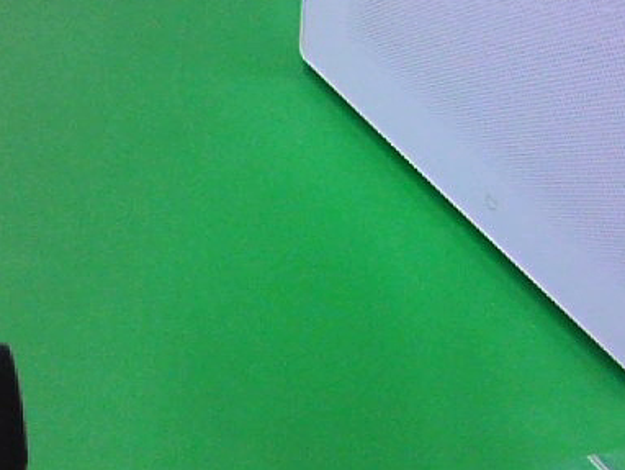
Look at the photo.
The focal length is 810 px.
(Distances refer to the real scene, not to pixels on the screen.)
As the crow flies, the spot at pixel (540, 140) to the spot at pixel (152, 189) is 22.9 centimetres.
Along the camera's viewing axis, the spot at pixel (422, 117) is 45.9 centimetres out.
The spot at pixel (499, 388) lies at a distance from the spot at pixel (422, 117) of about 15.7 centimetres.
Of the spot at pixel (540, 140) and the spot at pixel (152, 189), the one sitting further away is the spot at pixel (152, 189).
